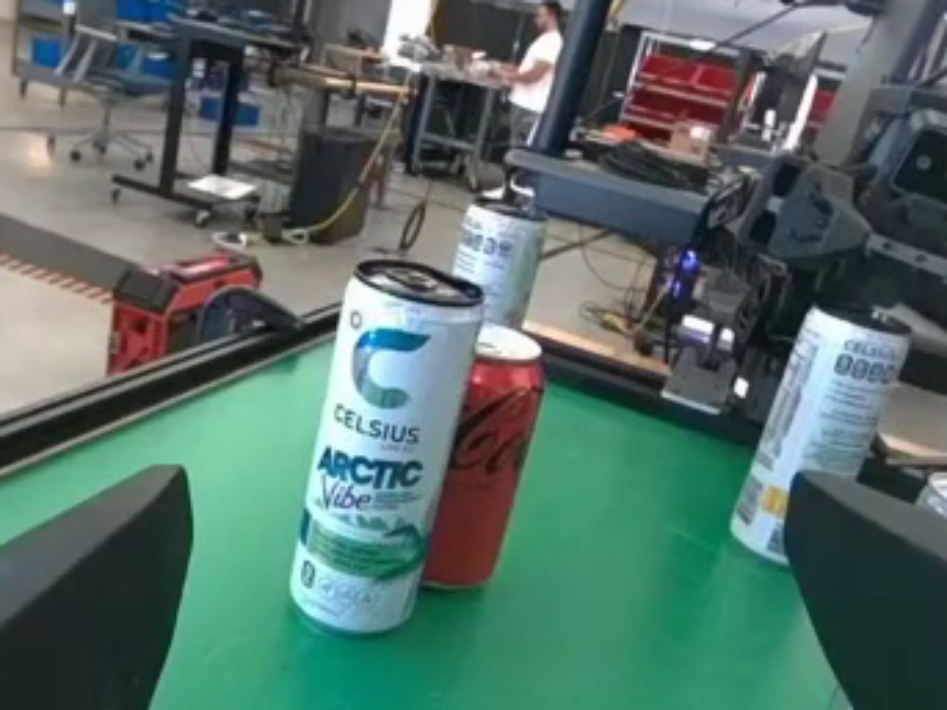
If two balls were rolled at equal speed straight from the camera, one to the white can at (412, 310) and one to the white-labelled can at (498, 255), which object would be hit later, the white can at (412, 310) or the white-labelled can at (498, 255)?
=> the white-labelled can
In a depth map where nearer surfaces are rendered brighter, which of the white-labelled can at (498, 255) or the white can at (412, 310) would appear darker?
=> the white-labelled can
